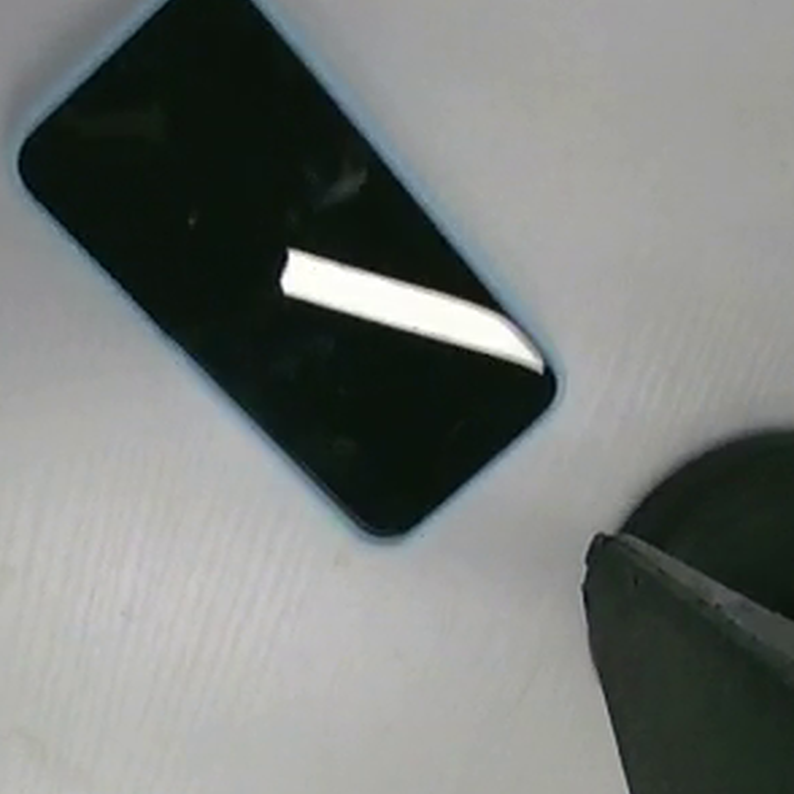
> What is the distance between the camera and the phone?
~25.9 centimeters
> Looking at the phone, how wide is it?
~7.0 centimeters
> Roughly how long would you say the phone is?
~14.8 centimeters
